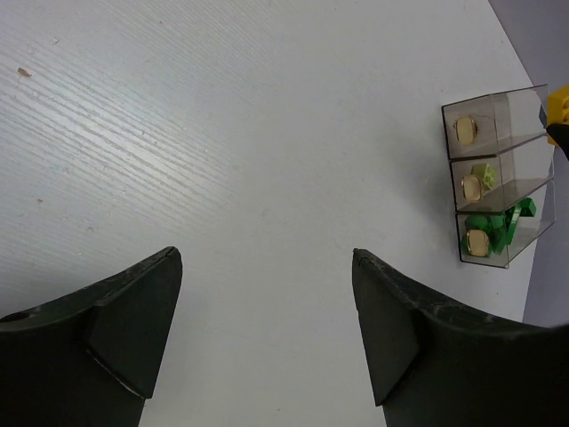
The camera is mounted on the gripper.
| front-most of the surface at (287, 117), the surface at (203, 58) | surface at (203, 58) |
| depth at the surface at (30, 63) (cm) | 21.5 |
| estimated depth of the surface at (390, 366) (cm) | 9.7 |
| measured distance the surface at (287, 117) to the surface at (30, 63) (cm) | 20.2 |
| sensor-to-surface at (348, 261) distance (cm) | 38.8 |
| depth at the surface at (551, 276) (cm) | 71.8 |
